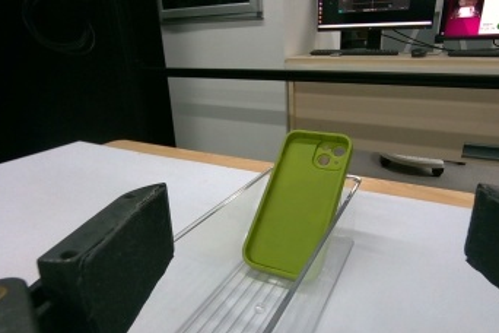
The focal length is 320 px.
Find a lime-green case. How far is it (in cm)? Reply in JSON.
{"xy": [298, 208], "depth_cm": 30.9}
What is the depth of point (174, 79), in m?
1.790
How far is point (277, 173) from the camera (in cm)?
33.4
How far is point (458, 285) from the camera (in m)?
0.272
